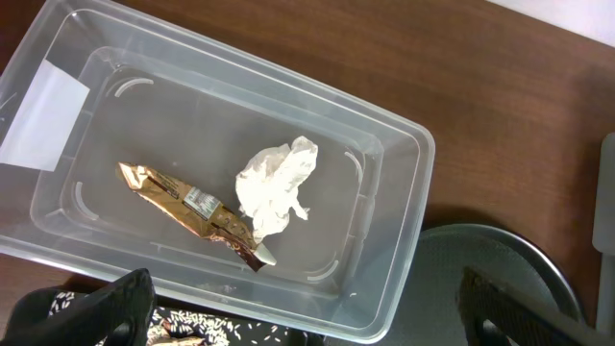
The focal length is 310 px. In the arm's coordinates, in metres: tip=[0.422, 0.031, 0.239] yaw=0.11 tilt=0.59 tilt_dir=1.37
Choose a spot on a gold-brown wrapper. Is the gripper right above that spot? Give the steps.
Gold-brown wrapper: pixel (193, 207)
Where the gripper would land: (262, 230)
Offset right in the image ≈ -0.065 m
Offset up in the image ≈ 0.022 m
Image right, in the arm's axes = (cos(yaw), sin(yaw)) = (cos(0.11), sin(0.11)) = (0.994, 0.110)
Image up, in the arm's axes = (-sin(yaw), cos(yaw)) = (-0.110, 0.994)
Move = offset right × image right + offset up × image up = -0.065 × (0.994, 0.110) + 0.022 × (-0.110, 0.994) = (-0.067, 0.015) m
Target = tip + move = (0.422, 0.031) + (-0.067, 0.015) = (0.355, 0.046) m
Length of the move = √((-0.067)² + 0.015²) = 0.069 m
Lined up (within 0.02 m)? 0.069 ≥ 0.02, so no
